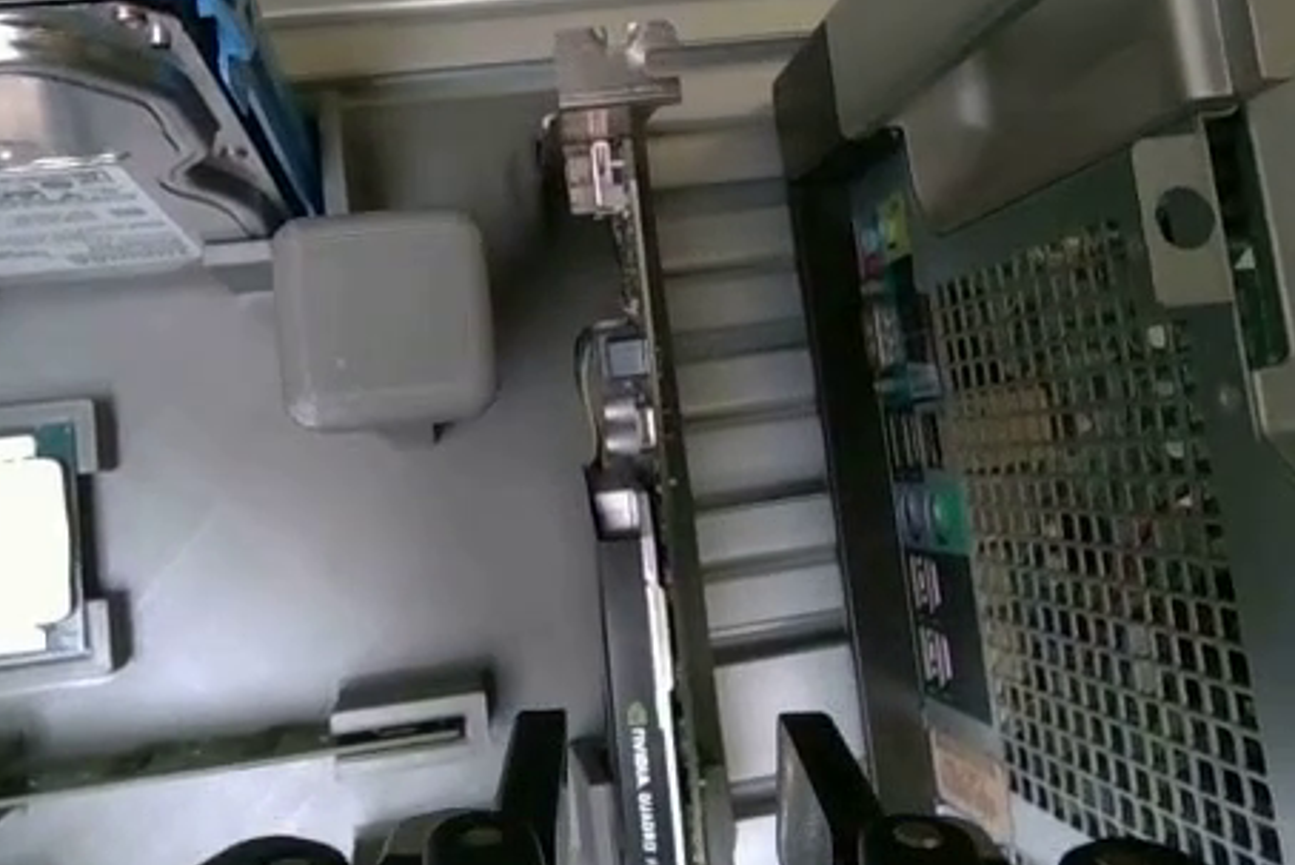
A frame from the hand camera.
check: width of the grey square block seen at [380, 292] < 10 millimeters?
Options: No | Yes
No
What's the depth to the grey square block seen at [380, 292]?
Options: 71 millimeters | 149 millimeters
149 millimeters
